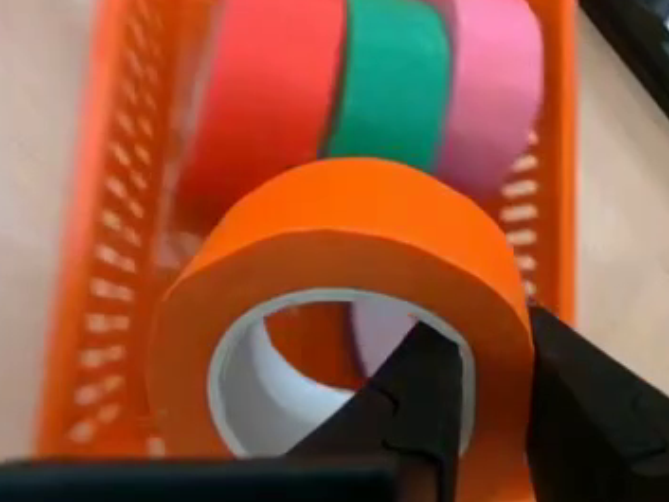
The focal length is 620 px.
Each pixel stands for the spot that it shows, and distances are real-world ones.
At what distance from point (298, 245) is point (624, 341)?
0.18 metres

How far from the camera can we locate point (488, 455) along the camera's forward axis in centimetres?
9.1

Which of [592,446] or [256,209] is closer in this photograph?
[592,446]

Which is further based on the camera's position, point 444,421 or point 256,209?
point 256,209

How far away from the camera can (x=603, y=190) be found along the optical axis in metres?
0.23

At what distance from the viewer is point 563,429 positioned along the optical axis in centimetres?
7.2

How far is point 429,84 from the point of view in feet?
0.46

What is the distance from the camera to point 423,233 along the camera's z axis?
0.273 feet

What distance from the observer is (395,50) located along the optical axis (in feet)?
0.45

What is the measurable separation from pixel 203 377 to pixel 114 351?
0.06 m

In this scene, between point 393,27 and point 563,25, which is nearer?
point 393,27

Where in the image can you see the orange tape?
[338, 302]

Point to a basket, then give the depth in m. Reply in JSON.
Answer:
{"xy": [135, 177], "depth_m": 0.150}

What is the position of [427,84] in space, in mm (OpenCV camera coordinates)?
(21, -38, 138)

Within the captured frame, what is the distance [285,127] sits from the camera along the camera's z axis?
13.3 centimetres

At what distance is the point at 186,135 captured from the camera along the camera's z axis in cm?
14.2

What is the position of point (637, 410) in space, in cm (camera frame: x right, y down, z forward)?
(3.3, 1.8, 6.4)

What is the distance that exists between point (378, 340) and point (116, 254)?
7.0 centimetres
